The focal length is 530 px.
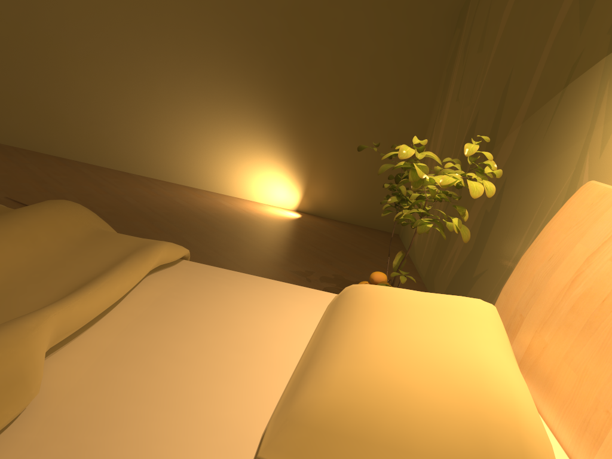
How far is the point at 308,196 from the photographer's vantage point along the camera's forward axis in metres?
4.43

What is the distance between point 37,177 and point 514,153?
10.1 feet

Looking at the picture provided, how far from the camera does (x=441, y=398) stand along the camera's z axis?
33.4 inches

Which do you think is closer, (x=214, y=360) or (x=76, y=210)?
(x=214, y=360)

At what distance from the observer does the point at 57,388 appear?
2.93ft

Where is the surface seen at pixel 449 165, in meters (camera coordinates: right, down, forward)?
(0.43, -0.19, 1.60)

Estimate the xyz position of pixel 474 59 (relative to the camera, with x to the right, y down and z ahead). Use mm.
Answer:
(1046, -1053, 3282)

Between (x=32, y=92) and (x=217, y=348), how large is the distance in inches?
158

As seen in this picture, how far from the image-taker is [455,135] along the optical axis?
3339 millimetres

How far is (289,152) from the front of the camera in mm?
4344

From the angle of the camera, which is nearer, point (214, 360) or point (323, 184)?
point (214, 360)

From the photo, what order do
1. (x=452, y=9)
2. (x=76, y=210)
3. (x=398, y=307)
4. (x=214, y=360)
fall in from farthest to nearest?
(x=452, y=9), (x=76, y=210), (x=398, y=307), (x=214, y=360)

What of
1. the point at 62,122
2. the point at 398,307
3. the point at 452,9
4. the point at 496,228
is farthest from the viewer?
the point at 62,122

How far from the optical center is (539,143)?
2.04 meters

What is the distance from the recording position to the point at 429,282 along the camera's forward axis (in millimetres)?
3158

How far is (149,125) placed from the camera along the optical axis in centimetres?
433

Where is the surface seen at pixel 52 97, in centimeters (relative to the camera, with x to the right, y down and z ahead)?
(-207, -107, 431)

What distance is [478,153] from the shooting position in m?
2.78

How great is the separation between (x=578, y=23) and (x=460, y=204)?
45.0 inches

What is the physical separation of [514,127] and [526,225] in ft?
1.88

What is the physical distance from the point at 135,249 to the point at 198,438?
0.74 metres

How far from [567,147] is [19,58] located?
4161mm
